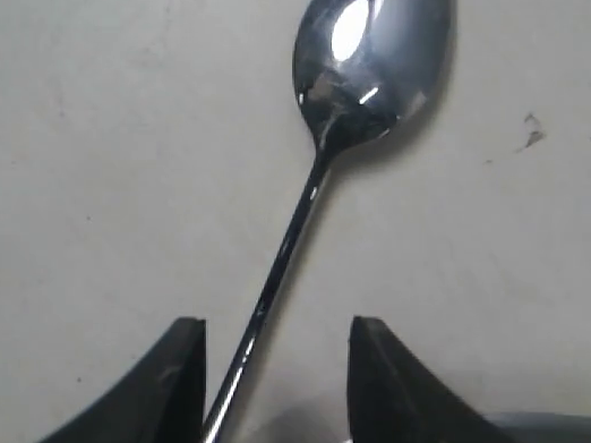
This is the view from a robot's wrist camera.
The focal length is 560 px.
Give the horizontal offset in the image from the fingertips to the spoon at (374, 44). Roughly is fine.
right: 1 in
What is the projected distance from the fingertips to the spoon at (374, 44) along the approach direction? Roughly is fine.
2 in
